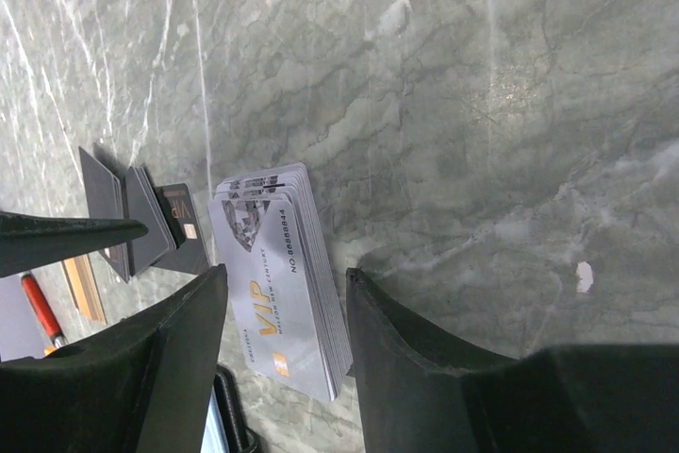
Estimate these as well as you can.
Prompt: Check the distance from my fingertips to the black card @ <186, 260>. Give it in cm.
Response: Straight-line range from the fingertips to the black card @ <186, 260>: 11.1 centimetres.

